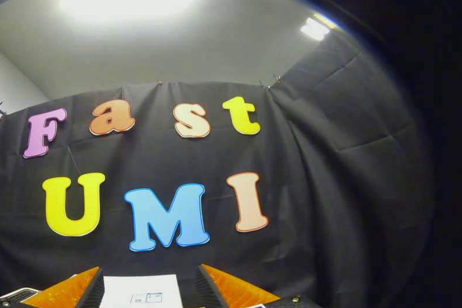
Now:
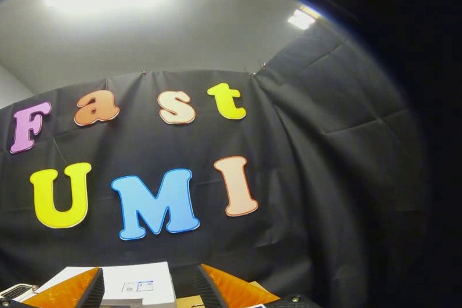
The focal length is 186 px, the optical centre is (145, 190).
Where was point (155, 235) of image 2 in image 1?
[165, 248]
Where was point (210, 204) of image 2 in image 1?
[221, 219]
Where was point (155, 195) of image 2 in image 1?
[167, 209]
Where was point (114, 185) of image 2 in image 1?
[127, 196]
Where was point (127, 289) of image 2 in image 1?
[136, 300]
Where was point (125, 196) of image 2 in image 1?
[137, 208]
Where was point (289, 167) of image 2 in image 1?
[300, 183]
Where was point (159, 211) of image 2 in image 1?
[170, 224]
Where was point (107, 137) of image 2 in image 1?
[122, 148]
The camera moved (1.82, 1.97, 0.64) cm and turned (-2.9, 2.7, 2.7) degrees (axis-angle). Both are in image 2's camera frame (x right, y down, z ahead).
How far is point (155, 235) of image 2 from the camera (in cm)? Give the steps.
Same point in image 1: (165, 248)
Lens distortion: too large to triangulate
Estimated depth ≈ 74.6 cm
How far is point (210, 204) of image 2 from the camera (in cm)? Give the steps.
Same point in image 1: (221, 219)
Lens distortion: too large to triangulate
Estimated depth ≈ 76.0 cm
